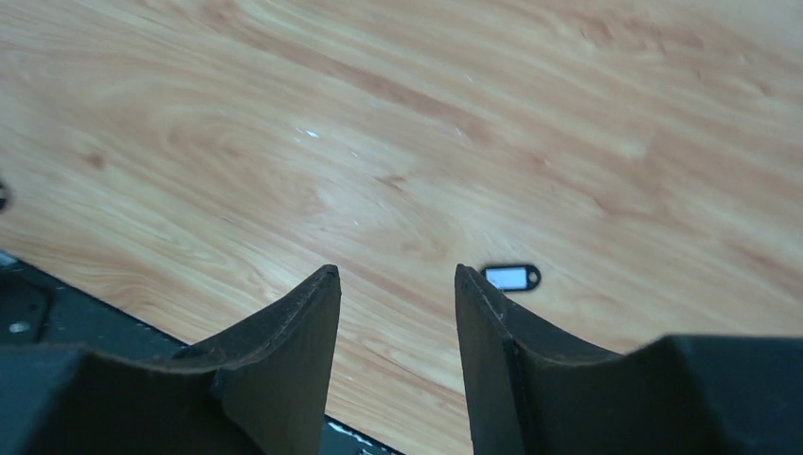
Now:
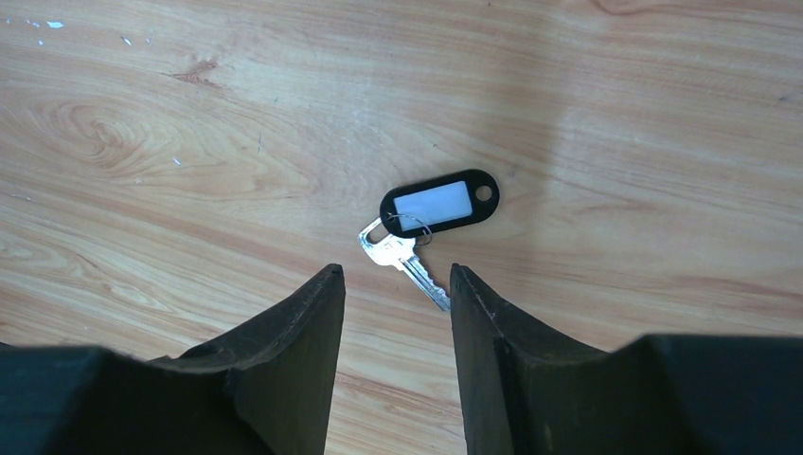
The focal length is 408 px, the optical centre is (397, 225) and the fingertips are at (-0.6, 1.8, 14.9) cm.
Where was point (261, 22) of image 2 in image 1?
[438, 167]
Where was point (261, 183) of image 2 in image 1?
[407, 246]
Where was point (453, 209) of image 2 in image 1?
[515, 282]
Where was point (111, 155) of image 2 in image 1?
[312, 210]
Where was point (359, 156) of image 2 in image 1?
[470, 244]
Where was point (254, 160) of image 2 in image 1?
[407, 233]
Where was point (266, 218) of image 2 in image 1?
[401, 267]
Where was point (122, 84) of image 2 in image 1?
[340, 174]
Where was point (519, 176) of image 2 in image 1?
[552, 272]
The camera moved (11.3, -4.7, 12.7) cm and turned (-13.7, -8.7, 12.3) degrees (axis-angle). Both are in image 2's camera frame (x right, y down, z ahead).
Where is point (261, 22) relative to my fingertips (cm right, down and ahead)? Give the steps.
Same point in image 1: (438, 167)
Lens distortion: small
With the camera's turn undone = (438, 167) rotated by (13.7, 8.7, -12.3) degrees = (481, 44)
Parallax in x = 481 - 261 = 220 px
Pixels from centre = 481 - 397 = 84 px
Depth = (focal length · move right - pixels from centre · move ahead) / parallax = (408 · 11.3 - 84 · 12.7) / 220 = (4610.4 - 1066.8) / 220 = 3543.6 / 220 = 16.1 cm
Right of the camera = (x - centre x) · depth / focal length = (261 - 397) · 16.1 / 408 = -5.4 cm
Down from the camera = (y - centre y) · depth / focal length = (22 - 225) · 16.1 / 408 = -8.0 cm
Offset = (right, down, depth) - fingertips = (-5.4, -8.0, 16.1) - (-0.6, 1.8, 14.9) = (-4.8, -9.8, 1.2) cm
Between the fingers? no
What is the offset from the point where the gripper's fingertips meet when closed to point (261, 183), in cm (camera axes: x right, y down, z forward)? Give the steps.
Same point in image 1: (407, 246)
Lens distortion: small
With the camera's turn undone = (407, 246) rotated by (13.7, 8.7, -12.3) degrees = (464, 138)
Parallax in x = 464 - 261 = 203 px
Pixels from centre = 464 - 397 = 67 px
Depth = (focal length · move right - pixels from centre · move ahead) / parallax = (408 · 11.3 - 67 · 12.7) / 203 = (4610.4 - 850.9) / 203 = 3759.5 / 203 = 18.5 cm
Right of the camera = (x - centre x) · depth / focal length = (261 - 397) · 18.5 / 408 = -6.2 cm
Down from the camera = (y - centre y) · depth / focal length = (183 - 225) · 18.5 / 408 = -1.9 cm
Offset = (right, down, depth) - fingertips = (-6.2, -1.9, 18.5) - (-0.6, 1.8, 14.9) = (-5.6, -3.7, 3.6) cm
Between the fingers? no
